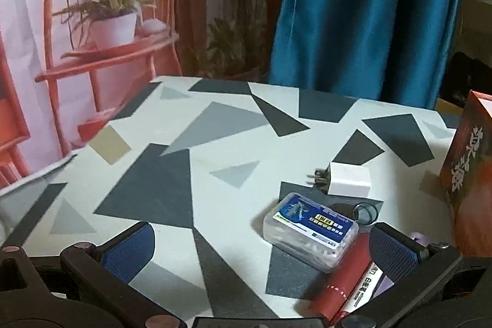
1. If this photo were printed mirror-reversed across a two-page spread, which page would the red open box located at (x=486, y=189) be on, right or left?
Left
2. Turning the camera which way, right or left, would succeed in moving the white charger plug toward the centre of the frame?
Right
